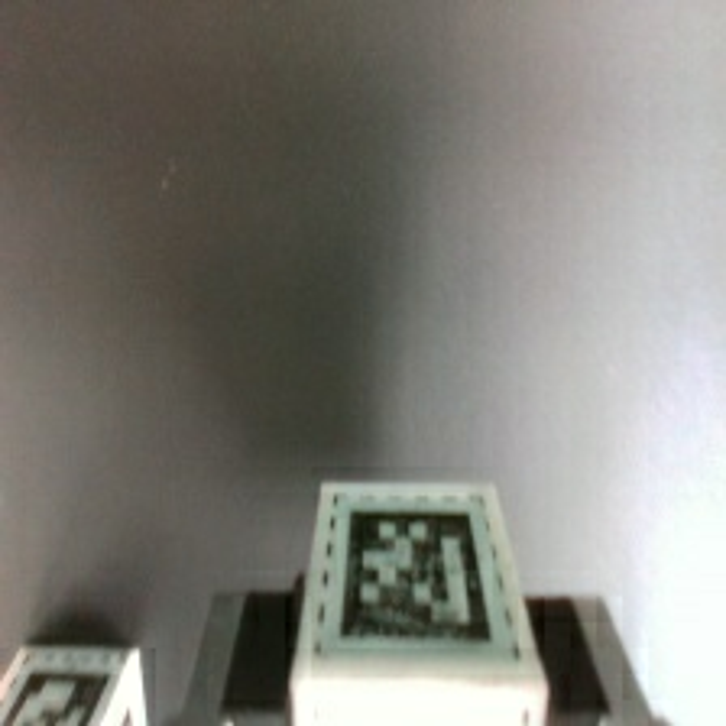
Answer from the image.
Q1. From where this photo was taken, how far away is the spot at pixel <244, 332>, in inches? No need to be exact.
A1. 4 inches.

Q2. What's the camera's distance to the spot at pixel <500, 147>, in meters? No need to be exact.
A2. 0.10 meters.

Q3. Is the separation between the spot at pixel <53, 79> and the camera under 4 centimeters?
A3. No.

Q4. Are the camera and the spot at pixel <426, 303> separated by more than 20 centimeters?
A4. No.

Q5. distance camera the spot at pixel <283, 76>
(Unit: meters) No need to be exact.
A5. 0.10 meters.

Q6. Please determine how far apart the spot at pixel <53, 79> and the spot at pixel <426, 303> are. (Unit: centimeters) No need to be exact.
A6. 8 centimeters.

